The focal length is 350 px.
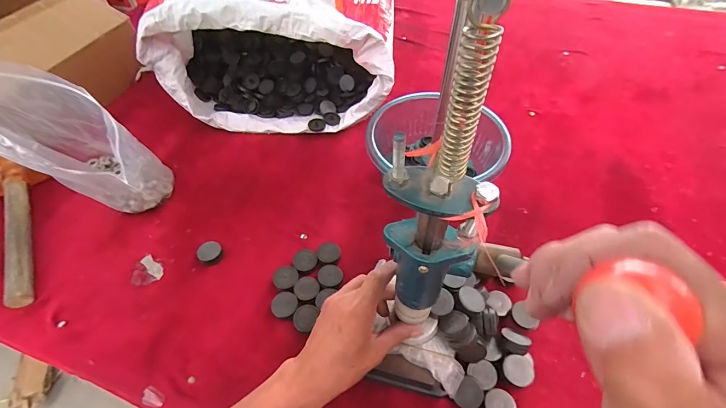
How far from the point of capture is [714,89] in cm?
72.8

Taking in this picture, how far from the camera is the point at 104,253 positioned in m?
0.513

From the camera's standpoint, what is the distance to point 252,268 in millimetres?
497

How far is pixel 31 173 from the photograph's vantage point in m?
0.591

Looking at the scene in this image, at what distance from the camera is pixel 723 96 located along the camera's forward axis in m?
0.710

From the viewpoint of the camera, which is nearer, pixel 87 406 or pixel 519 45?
pixel 519 45

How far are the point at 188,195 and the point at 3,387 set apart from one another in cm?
112.9

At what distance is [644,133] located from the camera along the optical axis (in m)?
0.635

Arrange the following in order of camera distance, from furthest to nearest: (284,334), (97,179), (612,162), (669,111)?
(669,111) → (612,162) → (97,179) → (284,334)

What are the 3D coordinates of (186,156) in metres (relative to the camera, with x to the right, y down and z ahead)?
(-0.314, -0.084, 0.628)

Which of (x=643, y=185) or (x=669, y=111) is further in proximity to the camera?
(x=669, y=111)

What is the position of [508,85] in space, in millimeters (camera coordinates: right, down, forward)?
(308, -251, 745)

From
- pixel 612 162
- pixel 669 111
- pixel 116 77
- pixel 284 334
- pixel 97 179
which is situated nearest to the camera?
pixel 284 334

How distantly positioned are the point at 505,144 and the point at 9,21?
0.864 m

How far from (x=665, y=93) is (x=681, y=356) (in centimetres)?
85.9

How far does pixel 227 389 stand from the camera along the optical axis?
41.0cm

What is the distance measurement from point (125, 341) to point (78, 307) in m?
0.089

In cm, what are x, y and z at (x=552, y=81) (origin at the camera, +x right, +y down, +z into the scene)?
(40.7, -26.5, 76.0)

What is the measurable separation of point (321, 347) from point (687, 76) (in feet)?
3.097

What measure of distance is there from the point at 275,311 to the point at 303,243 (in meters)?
0.117

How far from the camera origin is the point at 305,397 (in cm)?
32.6

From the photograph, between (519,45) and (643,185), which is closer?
(643,185)

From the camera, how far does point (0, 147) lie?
0.397 meters
